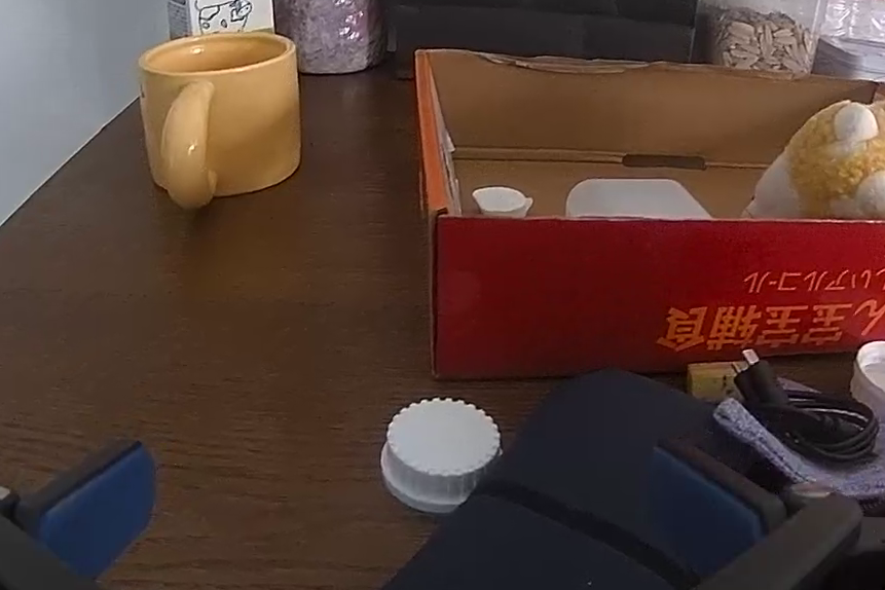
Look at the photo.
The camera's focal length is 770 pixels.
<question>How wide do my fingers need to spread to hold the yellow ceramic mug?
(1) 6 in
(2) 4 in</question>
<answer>(2) 4 in</answer>
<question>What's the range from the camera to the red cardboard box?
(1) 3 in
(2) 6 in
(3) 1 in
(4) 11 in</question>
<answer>(4) 11 in</answer>
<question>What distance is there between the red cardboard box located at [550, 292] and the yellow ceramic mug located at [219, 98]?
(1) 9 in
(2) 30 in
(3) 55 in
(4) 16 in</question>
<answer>(1) 9 in</answer>
